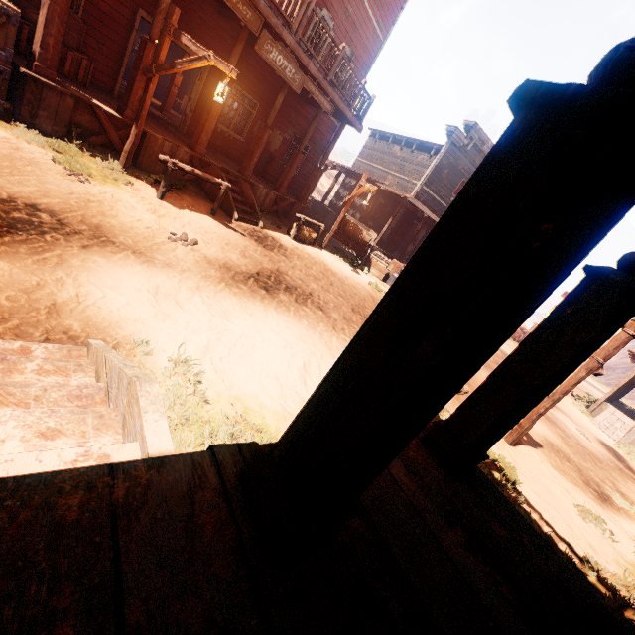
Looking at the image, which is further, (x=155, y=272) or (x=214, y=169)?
(x=214, y=169)

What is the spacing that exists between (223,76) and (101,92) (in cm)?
331

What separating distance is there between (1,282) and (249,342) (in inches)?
96.8

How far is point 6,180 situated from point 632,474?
17.0 meters

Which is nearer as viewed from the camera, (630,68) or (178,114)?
(630,68)

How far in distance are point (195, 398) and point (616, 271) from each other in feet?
10.3

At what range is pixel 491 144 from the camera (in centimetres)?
1789

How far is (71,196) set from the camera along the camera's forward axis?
4.92m

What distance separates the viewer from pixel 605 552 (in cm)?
486

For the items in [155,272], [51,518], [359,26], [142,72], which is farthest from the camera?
[359,26]

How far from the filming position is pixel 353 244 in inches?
569

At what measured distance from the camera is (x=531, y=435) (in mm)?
7777

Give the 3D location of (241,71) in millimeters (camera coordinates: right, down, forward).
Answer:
(-2721, -8804, 11383)

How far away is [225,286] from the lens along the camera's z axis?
527cm

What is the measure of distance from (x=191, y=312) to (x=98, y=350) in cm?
189

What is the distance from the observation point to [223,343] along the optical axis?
3891 mm

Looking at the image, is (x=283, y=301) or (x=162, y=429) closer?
(x=162, y=429)

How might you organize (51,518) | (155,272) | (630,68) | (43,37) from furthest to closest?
1. (43,37)
2. (155,272)
3. (51,518)
4. (630,68)

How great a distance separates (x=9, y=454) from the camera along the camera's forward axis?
112 cm

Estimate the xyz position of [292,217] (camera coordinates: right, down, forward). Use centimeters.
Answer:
(-112, -443, 1411)

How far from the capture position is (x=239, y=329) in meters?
4.30

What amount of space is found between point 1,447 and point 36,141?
6845mm

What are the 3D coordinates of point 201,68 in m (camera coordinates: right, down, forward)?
(-3.84, -8.25, 10.54)
